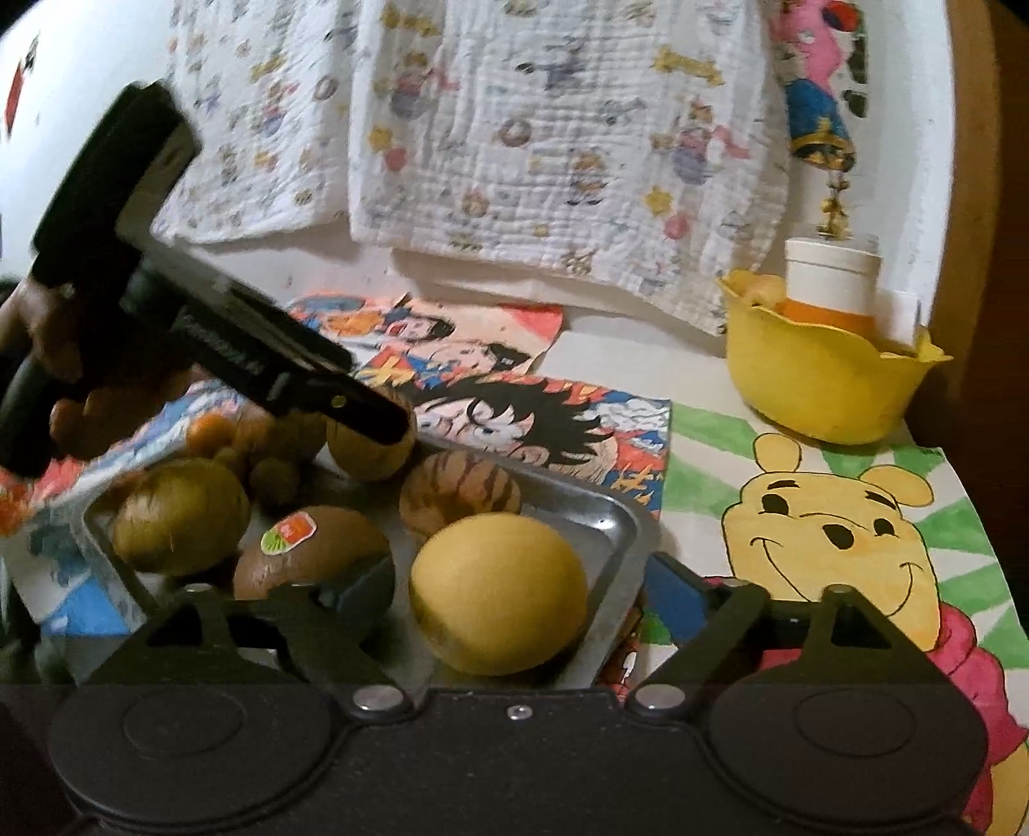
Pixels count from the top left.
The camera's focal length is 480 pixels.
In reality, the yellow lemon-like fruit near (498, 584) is 56 mm wide.
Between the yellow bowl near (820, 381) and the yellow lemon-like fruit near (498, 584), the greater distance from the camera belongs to the yellow bowl.
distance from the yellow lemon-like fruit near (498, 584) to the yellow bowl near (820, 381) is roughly 276 mm
